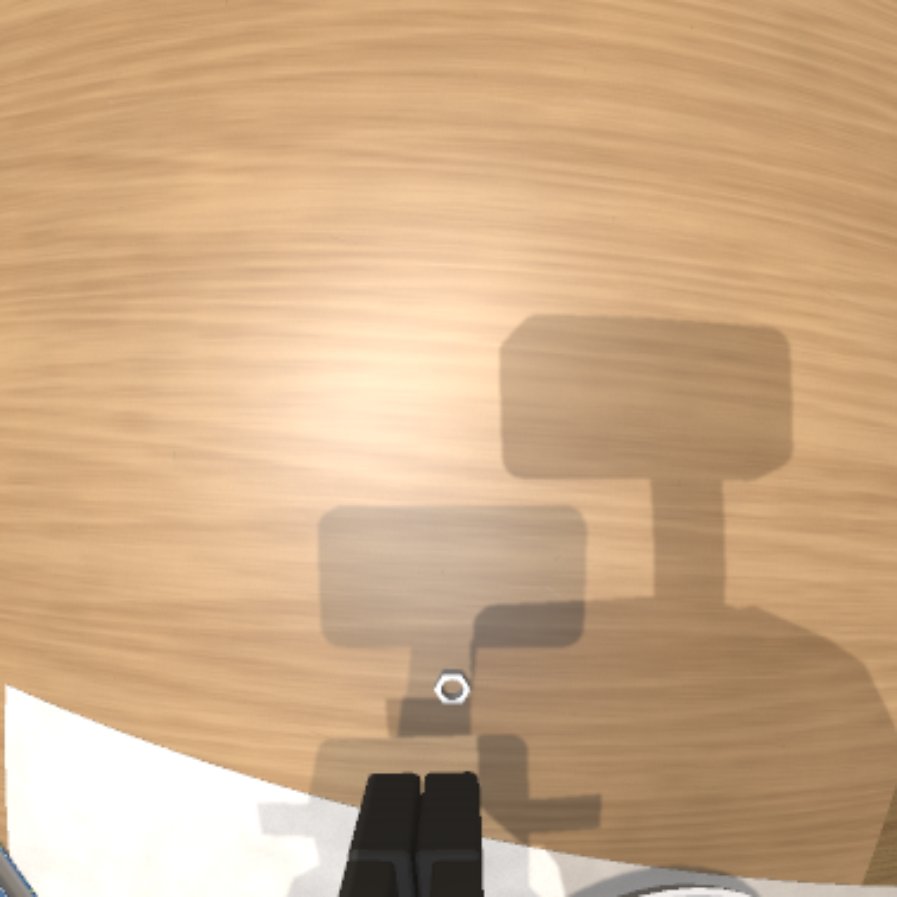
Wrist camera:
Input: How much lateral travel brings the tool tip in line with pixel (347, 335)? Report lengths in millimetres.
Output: 28 mm to the left
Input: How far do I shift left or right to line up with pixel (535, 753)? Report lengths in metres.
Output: 0.029 m to the right
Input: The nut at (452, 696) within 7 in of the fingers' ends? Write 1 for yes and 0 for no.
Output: 1
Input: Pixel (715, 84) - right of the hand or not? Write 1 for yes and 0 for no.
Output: 1
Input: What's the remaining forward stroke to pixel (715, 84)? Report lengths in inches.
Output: 4.0 in
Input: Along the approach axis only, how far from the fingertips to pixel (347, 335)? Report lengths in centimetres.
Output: 9.9 cm
